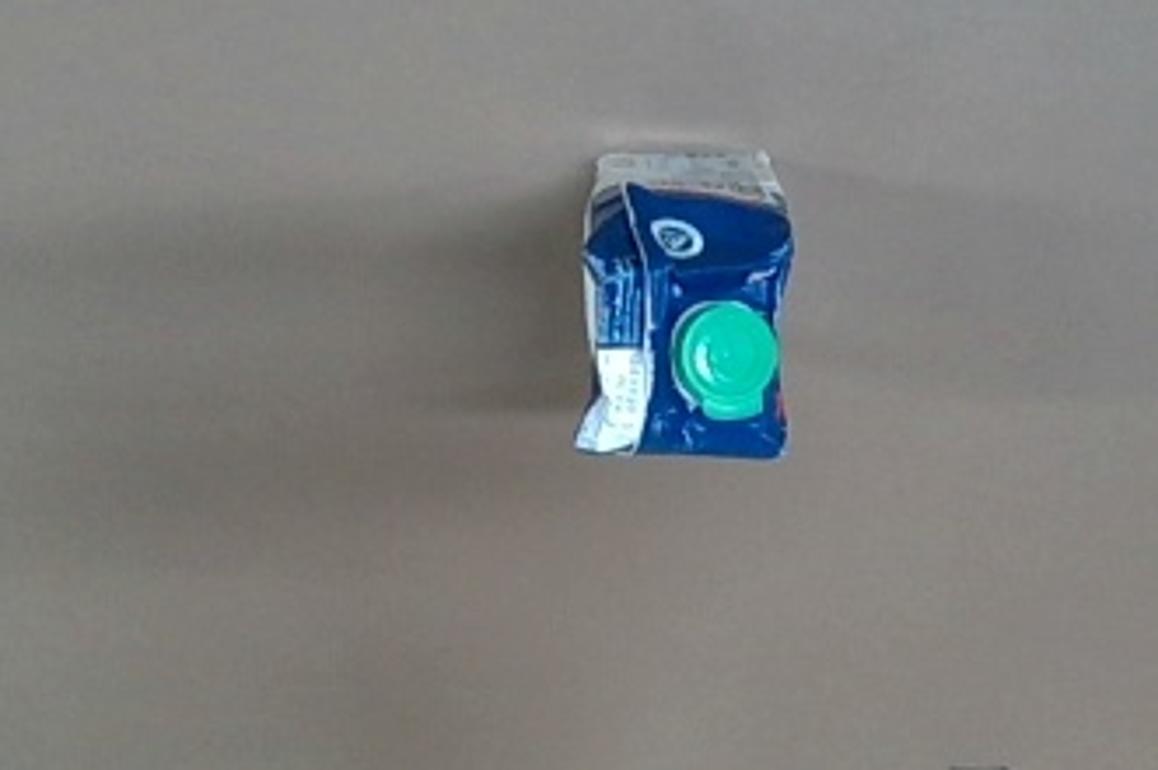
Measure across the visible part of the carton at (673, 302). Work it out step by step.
Actual span ≈ 6.0 cm
Opposite edges: (590, 300), (782, 306)
Apparent span = √((782 - 590)² + (306 - 300)²) = 192 px
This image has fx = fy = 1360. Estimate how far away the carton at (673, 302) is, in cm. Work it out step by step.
Distance from the camera = focal length · actual span / apparent span = 1360 · 6.0 / 192 = 42.5 cm
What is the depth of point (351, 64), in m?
0.596
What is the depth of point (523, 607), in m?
0.649
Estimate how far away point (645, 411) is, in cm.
41.4
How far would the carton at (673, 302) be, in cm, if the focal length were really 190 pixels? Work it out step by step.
Distance from the camera = focal length · actual span / apparent span = 190 · 6.0 / 192 = 5.9 cm
